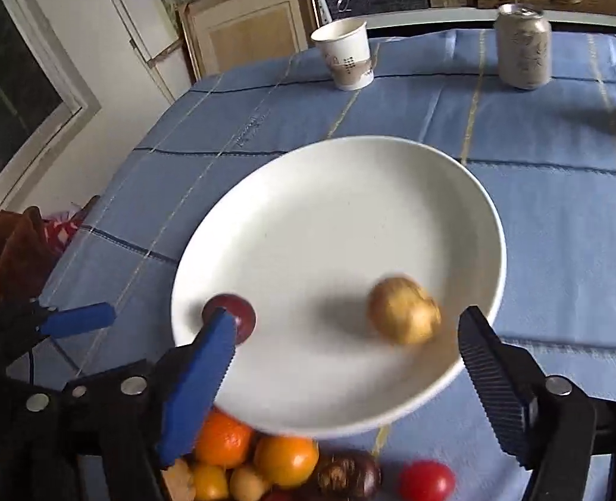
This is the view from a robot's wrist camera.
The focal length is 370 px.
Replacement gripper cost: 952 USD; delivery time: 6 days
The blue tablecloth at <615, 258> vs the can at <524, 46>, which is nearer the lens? The blue tablecloth
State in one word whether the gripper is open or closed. Open
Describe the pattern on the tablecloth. Dark and yellowish lines crossing
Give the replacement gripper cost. 952 USD
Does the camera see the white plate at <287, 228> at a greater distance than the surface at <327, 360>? Yes
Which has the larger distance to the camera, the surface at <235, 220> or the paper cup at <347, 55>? The paper cup at <347, 55>
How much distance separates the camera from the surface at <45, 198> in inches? Around 42 in
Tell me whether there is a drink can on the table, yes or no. Yes, there is.
